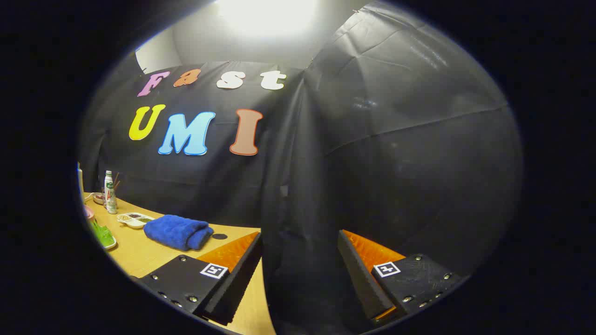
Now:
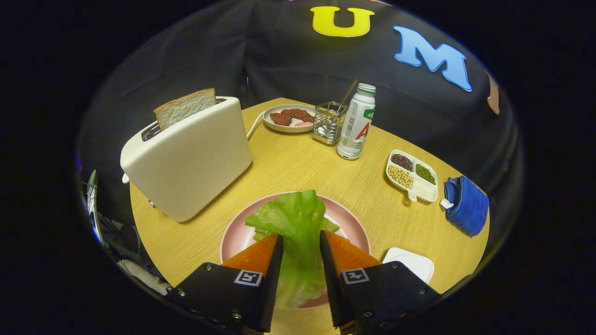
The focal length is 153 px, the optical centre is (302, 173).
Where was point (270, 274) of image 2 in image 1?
on the gripper
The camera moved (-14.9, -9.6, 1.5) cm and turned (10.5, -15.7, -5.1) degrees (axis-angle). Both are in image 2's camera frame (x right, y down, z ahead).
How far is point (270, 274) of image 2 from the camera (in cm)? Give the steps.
In image 1: it moves with the camera, so can't triangulate
Estimated depth ≈ 7.2 cm
